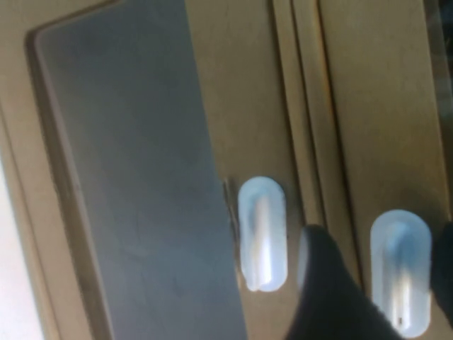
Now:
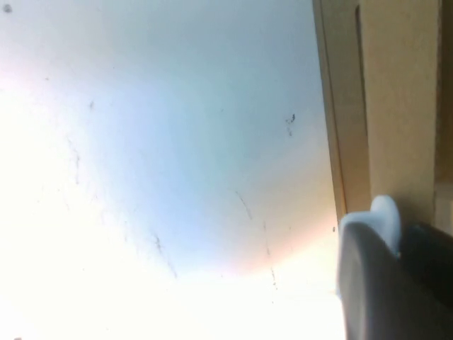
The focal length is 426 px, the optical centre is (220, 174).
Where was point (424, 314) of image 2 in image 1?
on the gripper
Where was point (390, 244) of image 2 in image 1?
on the gripper
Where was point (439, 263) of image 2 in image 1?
on the gripper
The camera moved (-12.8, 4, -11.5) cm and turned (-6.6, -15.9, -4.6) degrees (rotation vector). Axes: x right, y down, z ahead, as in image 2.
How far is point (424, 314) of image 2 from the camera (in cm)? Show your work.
In image 1: it moves with the camera, so can't triangulate
Depth by eye ~ 7.2 cm
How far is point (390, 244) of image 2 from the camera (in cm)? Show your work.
In image 1: it moves with the camera, so can't triangulate
Depth by eye ~ 10.6 cm
